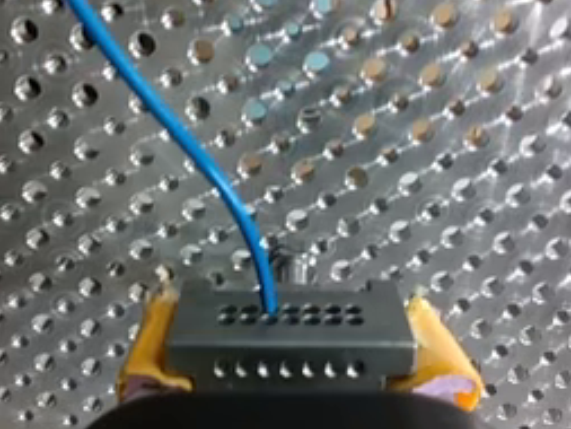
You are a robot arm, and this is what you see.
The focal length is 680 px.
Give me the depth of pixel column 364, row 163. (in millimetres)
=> ~251 mm
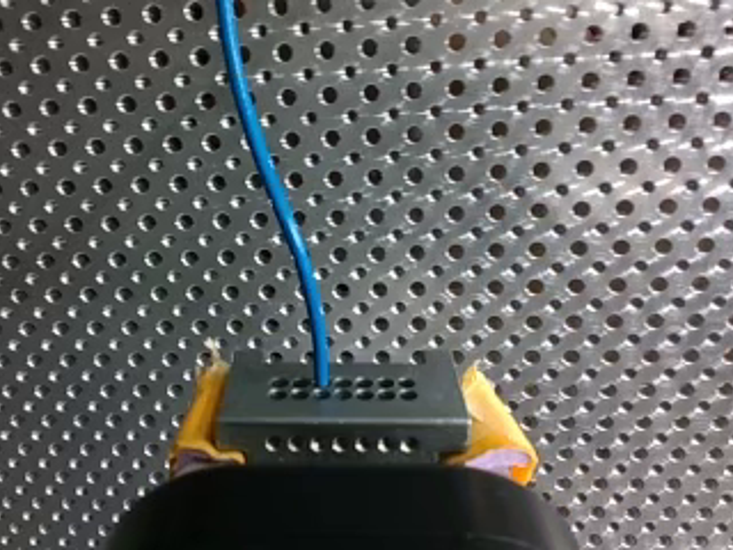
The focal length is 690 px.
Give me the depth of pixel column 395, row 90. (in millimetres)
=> ~330 mm
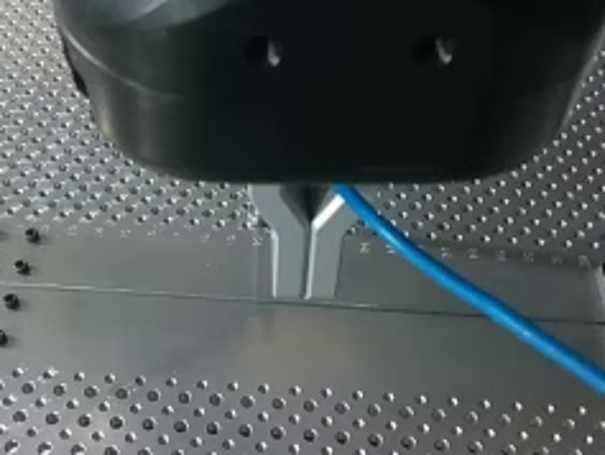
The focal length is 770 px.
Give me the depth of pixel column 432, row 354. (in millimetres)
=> ~522 mm
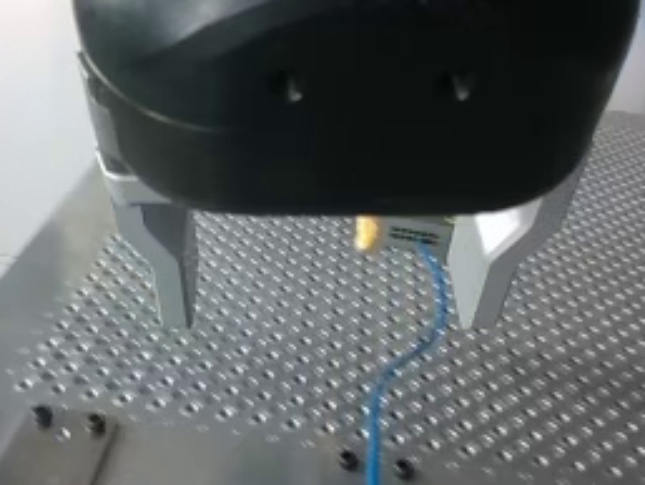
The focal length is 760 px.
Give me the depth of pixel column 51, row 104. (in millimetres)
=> ~1559 mm
